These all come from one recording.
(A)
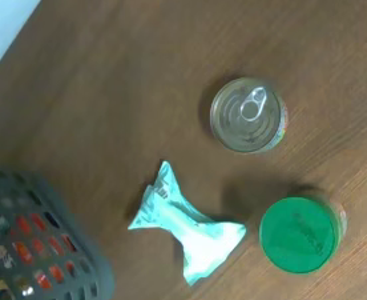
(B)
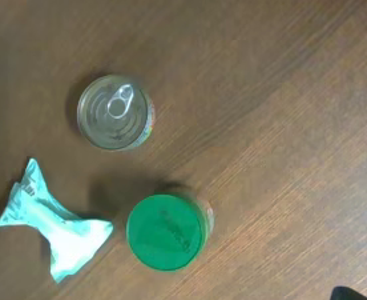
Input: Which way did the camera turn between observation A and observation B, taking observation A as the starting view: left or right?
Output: Right.
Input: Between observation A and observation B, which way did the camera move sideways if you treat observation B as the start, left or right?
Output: Left.
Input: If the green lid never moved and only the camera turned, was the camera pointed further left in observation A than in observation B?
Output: Yes.
